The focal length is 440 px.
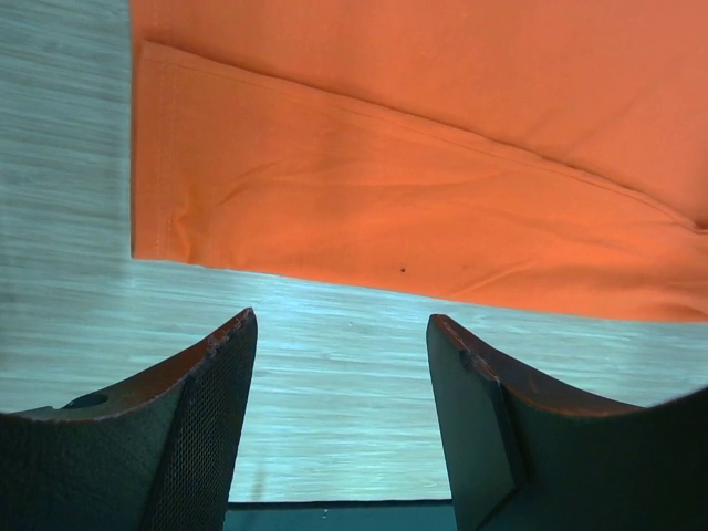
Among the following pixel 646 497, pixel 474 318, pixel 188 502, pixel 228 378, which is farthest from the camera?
pixel 474 318

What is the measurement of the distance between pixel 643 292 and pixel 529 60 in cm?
20.2

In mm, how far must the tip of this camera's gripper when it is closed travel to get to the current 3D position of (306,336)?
148

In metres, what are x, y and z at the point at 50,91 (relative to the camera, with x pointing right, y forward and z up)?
(-0.154, 0.216, 0.089)

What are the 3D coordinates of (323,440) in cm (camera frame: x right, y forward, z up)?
(-2.4, 32.3, -12.9)

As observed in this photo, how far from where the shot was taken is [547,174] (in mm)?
285

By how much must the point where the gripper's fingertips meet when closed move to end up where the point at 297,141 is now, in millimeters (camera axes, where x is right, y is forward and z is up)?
(-30, 98, 91)

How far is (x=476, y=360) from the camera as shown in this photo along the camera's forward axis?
98 mm

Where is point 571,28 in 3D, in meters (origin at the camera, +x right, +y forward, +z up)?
(0.129, 0.257, 0.143)

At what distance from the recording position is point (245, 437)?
1.012 feet

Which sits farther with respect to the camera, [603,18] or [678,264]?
[678,264]

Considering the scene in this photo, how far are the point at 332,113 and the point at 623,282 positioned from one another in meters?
0.252

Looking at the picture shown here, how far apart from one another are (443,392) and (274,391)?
19.8cm

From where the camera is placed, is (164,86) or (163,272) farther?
(163,272)

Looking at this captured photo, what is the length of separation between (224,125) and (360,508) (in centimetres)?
30.7

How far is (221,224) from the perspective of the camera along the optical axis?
25.4 cm

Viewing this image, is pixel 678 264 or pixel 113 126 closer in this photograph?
pixel 113 126

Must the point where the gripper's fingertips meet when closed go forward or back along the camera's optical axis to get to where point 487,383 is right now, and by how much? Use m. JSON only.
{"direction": "back", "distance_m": 0.062}

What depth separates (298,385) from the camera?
30.3 cm

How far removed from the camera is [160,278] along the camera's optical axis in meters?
0.259

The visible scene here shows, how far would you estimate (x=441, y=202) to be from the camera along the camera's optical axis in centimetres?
27.7

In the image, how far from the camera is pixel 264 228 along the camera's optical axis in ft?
0.854

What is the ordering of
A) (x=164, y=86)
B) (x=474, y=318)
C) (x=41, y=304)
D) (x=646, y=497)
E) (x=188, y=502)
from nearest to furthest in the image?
(x=646, y=497) → (x=188, y=502) → (x=164, y=86) → (x=41, y=304) → (x=474, y=318)

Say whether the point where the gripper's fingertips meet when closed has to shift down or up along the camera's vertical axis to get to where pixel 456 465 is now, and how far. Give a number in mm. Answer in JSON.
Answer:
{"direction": "down", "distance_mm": 34}

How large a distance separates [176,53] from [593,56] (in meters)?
0.244

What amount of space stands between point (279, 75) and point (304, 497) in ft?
0.993

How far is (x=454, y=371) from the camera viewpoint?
0.113 m
